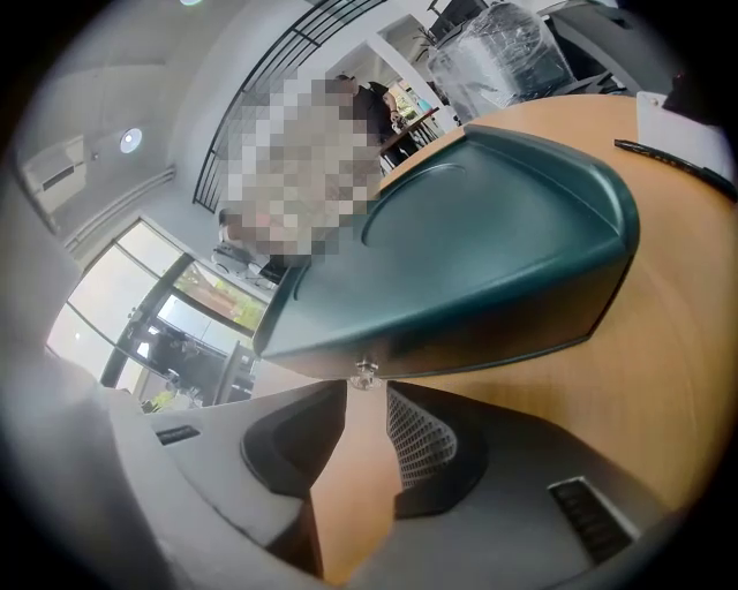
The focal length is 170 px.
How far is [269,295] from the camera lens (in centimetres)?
454.7

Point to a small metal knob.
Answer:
[364,372]

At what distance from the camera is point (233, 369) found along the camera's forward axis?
3.059 ft

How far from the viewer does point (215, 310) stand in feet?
11.24

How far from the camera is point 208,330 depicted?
312.6 centimetres
